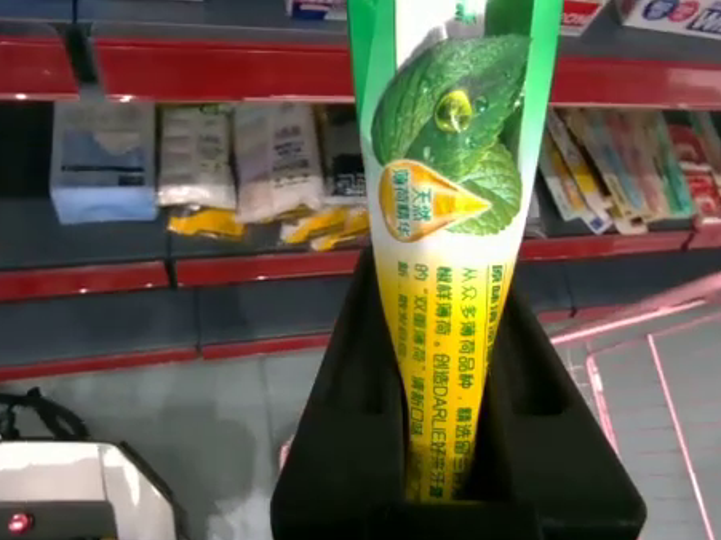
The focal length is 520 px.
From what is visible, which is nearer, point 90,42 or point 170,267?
point 90,42

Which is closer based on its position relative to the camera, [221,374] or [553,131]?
[553,131]

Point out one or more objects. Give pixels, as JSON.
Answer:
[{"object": "green-and-yellow toothpaste box", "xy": [448, 227]}]

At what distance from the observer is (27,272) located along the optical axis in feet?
2.236

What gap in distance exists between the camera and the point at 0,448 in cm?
91.7

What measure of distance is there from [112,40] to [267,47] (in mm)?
90

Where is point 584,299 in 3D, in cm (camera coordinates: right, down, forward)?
(55.6, 7.5, 128.5)

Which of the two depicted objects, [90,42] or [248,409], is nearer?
[90,42]

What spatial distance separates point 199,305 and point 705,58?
954mm

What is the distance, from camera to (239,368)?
1187 millimetres

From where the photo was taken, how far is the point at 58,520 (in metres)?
0.866

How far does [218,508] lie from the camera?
1121 mm

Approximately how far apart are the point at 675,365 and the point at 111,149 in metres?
1.485

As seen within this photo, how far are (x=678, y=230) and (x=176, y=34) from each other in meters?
0.879

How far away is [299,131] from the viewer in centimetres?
71.9

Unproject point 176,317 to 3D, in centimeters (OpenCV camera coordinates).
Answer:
(-37.9, 9.8, 108.8)

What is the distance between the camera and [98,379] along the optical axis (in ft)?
3.702

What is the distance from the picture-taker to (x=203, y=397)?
3.812ft
